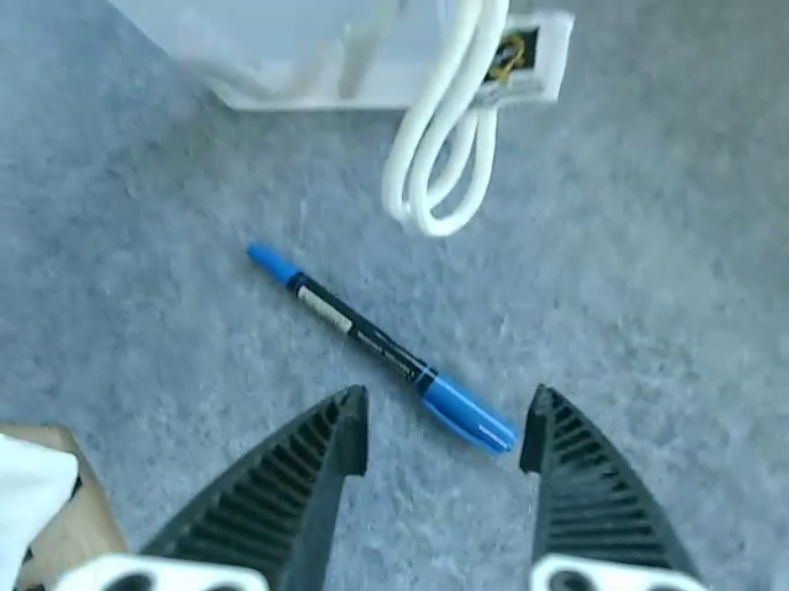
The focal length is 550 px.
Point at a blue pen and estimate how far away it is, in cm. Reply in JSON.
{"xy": [376, 344], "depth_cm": 22.4}
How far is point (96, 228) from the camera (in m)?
0.25
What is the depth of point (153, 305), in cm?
23.6
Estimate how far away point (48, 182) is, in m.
0.26
